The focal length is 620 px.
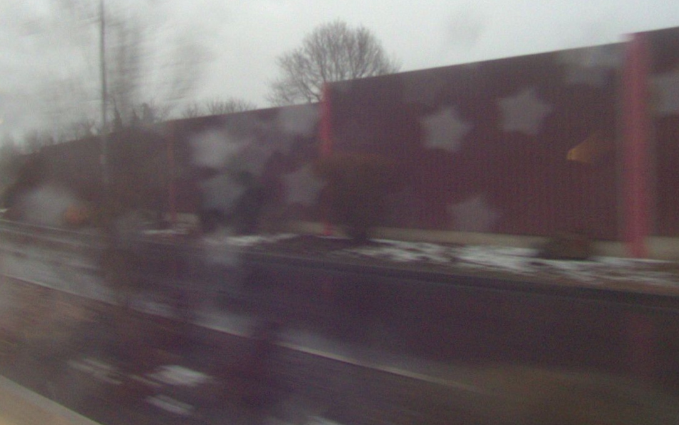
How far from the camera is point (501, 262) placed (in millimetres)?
9714

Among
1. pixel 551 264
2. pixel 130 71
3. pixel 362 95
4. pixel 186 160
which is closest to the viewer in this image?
pixel 130 71

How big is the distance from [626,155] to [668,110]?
84 centimetres

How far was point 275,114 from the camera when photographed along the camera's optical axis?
47.5ft

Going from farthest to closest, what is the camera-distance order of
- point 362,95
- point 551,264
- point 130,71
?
point 362,95 > point 551,264 > point 130,71

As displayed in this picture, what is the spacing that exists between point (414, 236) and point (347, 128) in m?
2.58

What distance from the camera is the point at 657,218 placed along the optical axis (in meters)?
9.96

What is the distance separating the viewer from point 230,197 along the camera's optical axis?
13.4m

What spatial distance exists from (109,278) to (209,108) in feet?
41.0

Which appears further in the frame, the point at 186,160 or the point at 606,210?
the point at 606,210

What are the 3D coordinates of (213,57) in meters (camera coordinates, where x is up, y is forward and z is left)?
(1.18, 4.75, 0.98)

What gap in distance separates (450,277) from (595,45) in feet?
14.2

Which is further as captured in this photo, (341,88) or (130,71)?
(341,88)

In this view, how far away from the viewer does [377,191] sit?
1147cm

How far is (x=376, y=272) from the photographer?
9751mm

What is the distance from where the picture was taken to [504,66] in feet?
36.4

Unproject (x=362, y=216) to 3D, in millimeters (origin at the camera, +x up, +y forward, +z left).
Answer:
(-60, 11532, -390)

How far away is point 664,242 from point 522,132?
2632mm

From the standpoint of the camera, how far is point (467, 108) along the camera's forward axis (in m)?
11.6

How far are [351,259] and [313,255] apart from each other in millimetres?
832

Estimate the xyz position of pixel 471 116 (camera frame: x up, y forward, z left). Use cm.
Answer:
(170, 1158, -236)

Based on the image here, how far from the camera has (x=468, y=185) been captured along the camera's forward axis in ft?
38.2
